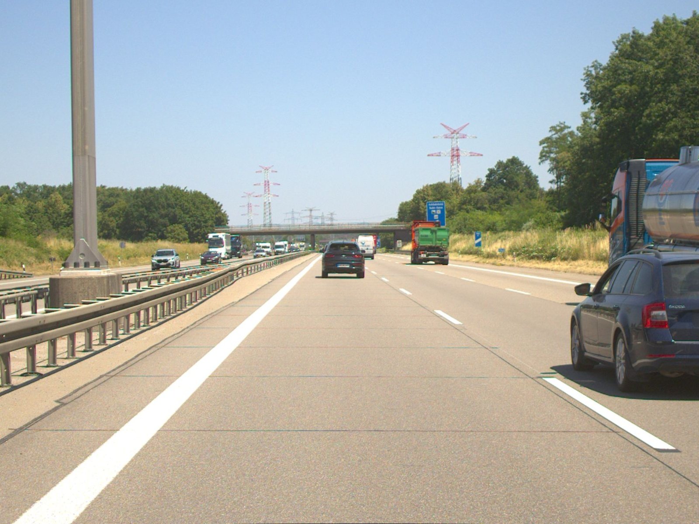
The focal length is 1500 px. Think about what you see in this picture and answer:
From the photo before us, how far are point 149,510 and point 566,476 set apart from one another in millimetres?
2936

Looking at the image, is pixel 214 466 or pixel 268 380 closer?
pixel 214 466

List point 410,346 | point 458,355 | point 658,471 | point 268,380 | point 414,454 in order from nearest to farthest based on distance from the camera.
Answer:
point 658,471, point 414,454, point 268,380, point 458,355, point 410,346

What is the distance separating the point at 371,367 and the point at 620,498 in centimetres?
941

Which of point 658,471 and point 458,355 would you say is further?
point 458,355

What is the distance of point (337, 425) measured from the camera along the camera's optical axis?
12.5 meters

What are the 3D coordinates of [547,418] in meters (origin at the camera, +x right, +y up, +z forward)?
(1.73, -1.37, 13.13)

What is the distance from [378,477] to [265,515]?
150 cm

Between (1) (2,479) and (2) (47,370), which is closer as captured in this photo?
(1) (2,479)

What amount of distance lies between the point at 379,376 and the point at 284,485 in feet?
25.9

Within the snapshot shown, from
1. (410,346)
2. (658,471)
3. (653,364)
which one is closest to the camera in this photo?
(658,471)

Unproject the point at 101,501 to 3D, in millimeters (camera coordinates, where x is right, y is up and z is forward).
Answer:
(-1458, -1400, 8791)

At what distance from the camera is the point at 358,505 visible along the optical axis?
873cm

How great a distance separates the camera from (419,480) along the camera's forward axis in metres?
9.70

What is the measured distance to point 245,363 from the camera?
1903cm

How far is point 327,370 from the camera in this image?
711 inches

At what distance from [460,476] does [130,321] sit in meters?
14.4

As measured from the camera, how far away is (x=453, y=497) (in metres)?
9.01

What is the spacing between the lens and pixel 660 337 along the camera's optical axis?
14.2 metres

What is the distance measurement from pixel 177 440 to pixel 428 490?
2946 millimetres

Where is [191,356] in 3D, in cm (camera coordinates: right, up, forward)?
(-210, -125, 1980)

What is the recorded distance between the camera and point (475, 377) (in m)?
17.2

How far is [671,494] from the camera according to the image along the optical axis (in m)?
9.13
